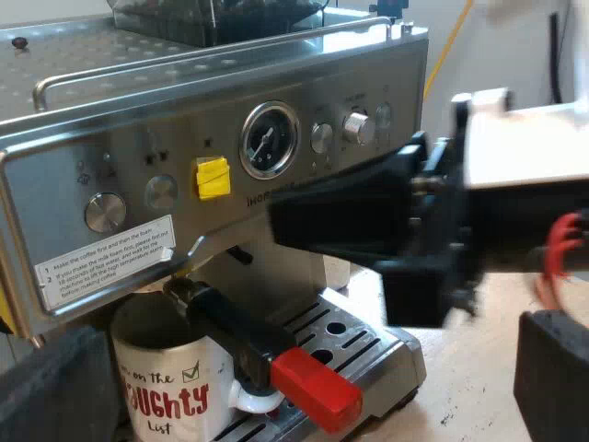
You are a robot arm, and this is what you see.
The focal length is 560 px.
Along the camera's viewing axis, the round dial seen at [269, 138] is 32.1 cm out.
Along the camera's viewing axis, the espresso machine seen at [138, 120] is 25.7 cm out.
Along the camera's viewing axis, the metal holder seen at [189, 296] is 32.9 cm out.
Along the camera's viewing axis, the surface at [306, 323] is 52.8 cm out.
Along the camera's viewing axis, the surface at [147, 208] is 27.5 cm out.
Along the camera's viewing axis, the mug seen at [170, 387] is 37.4 cm out.
